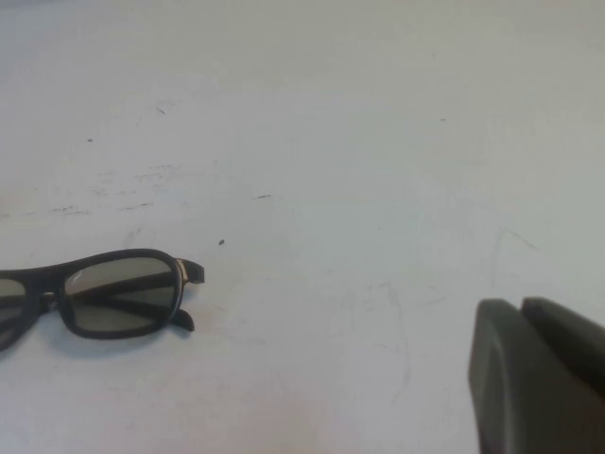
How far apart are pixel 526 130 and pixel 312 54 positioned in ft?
0.62

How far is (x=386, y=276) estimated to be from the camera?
0.33 metres

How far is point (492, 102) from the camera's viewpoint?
1.391 ft

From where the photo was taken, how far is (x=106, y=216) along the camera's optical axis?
0.37 meters

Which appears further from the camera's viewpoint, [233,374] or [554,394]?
[233,374]

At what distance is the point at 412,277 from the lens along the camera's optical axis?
32.4 centimetres

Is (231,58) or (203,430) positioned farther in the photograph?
(231,58)

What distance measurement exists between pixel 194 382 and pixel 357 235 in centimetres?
12.9

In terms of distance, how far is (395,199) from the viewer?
1.197 feet

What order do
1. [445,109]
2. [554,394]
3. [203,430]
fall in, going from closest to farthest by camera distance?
[554,394] < [203,430] < [445,109]

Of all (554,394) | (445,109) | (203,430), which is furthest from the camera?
(445,109)

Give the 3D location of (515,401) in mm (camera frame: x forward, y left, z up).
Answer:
(81, -30, -23)

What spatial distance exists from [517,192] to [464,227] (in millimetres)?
46

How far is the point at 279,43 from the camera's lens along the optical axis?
19.82 inches

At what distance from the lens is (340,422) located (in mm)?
272

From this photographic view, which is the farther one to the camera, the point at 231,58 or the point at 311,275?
the point at 231,58

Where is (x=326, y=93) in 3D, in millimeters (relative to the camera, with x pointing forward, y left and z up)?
(446, -20, 114)

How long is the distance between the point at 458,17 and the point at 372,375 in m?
0.36

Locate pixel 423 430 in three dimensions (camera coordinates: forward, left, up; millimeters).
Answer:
(268, -57, -89)

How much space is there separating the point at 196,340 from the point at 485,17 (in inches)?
15.19

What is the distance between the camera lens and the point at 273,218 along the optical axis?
360 millimetres

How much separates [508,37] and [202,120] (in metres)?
0.26

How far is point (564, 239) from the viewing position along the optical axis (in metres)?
0.34
